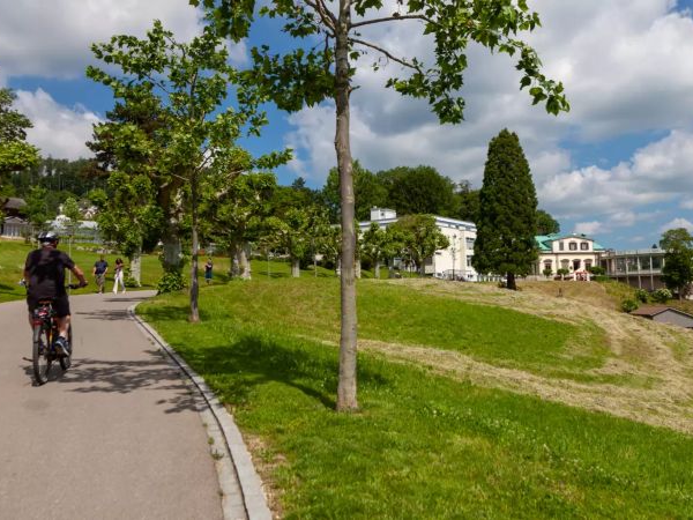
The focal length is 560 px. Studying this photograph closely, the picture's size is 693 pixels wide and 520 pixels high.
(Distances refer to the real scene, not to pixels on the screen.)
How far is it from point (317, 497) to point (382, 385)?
6.04 m

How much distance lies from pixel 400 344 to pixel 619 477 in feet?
47.3

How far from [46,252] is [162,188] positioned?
17.9 m

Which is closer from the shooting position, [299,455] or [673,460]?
[299,455]

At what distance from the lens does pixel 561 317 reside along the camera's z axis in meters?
30.7

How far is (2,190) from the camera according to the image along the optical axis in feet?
104

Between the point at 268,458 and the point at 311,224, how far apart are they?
59.2m

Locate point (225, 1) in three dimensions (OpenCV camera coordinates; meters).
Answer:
(-1.70, -3.69, 8.25)

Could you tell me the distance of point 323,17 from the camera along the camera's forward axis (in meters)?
9.10

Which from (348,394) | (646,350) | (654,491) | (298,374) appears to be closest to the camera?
(654,491)

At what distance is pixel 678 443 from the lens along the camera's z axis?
37.1 feet

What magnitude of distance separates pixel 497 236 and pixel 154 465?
5503 cm

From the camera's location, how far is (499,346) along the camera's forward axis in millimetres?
23493

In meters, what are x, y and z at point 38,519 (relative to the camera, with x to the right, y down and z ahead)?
(-2.65, 2.25, 5.21)

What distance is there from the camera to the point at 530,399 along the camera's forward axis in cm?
1363

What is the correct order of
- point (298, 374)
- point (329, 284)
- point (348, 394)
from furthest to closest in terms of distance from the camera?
point (329, 284) > point (298, 374) > point (348, 394)

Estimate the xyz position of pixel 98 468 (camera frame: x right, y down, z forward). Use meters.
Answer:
(-2.66, 2.27, 6.43)

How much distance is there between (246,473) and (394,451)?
5.75 ft

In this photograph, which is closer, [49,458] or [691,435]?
[49,458]

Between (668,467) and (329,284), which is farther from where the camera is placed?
(329,284)

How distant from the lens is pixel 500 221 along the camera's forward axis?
58.2 meters

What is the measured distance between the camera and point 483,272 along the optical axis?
196 feet

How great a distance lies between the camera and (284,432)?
750 centimetres
